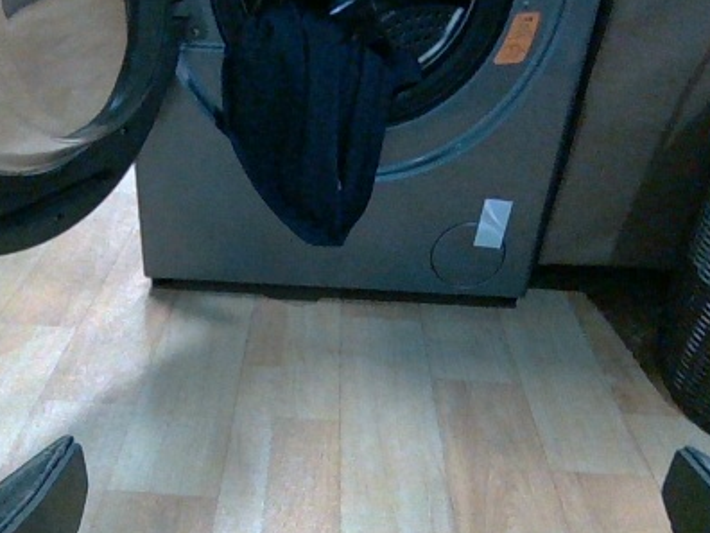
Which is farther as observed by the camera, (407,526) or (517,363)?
(517,363)

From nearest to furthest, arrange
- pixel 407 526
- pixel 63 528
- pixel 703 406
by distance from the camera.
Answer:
pixel 63 528
pixel 407 526
pixel 703 406

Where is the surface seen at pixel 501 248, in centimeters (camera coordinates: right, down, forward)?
(22.2, -2.5, 112.3)

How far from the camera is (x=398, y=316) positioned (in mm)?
1160

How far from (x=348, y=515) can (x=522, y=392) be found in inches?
14.01

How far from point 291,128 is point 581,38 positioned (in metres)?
0.387

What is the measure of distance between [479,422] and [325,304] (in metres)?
0.345

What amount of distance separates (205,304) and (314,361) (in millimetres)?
224

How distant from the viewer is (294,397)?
947 mm

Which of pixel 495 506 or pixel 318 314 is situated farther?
pixel 318 314

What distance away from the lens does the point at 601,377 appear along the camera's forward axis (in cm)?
107.1

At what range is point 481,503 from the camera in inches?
32.10

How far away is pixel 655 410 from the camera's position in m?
1.013

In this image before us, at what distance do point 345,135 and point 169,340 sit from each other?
38.4cm

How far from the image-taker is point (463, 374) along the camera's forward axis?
1.039 metres

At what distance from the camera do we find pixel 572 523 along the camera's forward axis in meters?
0.803

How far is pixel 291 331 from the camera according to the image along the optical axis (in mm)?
1090

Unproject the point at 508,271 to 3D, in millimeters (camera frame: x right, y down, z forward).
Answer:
(239, 10, 1146)

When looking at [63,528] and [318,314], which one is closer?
[63,528]

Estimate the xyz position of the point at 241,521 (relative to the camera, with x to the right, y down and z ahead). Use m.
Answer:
(-0.123, 0.276, 0.749)

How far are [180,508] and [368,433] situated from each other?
0.260 metres

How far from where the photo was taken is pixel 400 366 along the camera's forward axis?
103.5 centimetres

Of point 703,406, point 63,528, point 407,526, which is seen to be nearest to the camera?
point 63,528
